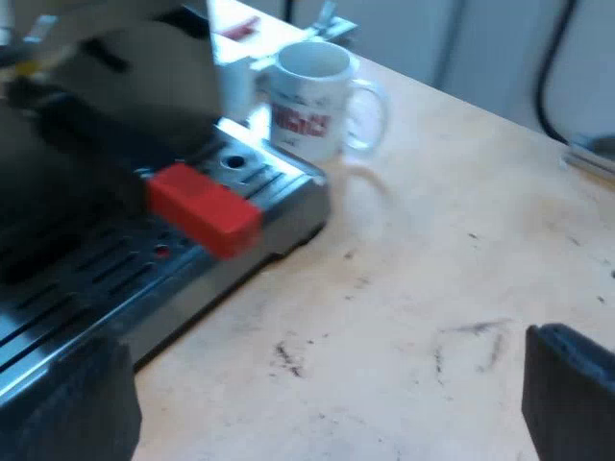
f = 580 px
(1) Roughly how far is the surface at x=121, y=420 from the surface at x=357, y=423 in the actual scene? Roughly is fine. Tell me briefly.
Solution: Around 29 cm, point to point.
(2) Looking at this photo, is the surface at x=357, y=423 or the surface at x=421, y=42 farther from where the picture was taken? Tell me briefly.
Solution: That's the surface at x=421, y=42.
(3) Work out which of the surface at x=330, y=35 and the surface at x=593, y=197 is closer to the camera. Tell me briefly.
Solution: The surface at x=593, y=197 is the nearer one.
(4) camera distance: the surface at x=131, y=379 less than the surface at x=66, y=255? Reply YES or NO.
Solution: YES.
